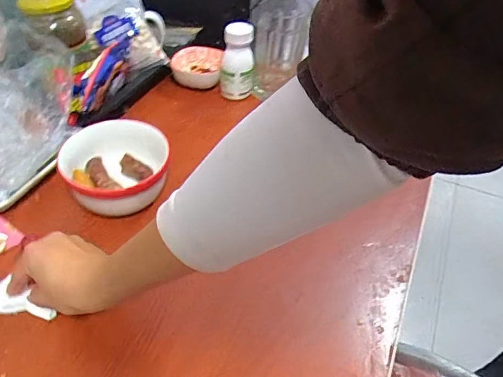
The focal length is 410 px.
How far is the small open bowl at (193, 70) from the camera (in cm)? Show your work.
Edge pixels: (169, 64), (221, 64)
Real size ≈ 8.5 cm
Apparent size = 221 − 169 = 52 px
Distance = focal length × real size / apparent size = 410 × 8.5 / 52 = 67.0 cm
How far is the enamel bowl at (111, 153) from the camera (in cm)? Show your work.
Edge pixels: (57, 166), (168, 166)
Real size ≈ 12.9 cm
Apparent size = 168 − 57 = 111 px
Distance = focal length × real size / apparent size = 410 × 12.9 / 111 = 47.6 cm
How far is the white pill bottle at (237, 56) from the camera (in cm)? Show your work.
Edge pixels: (240, 21), (235, 100)
Real size ≈ 11.9 cm
Apparent size = √((240 − 235)² + (100 − 21)²) = 79 px
Distance = focal length × real size / apparent size = 410 × 11.9 / 79 = 61.8 cm
